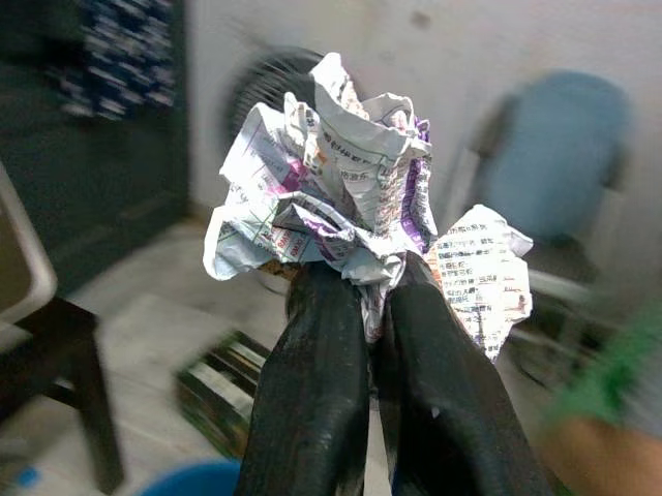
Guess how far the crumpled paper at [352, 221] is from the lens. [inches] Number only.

3.1

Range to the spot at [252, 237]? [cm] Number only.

7.9

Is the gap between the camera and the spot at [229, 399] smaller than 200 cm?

Yes.

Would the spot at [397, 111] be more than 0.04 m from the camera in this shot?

Yes.

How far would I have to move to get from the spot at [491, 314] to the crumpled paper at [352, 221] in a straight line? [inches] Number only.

1.9

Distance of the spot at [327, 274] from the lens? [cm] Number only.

7.6

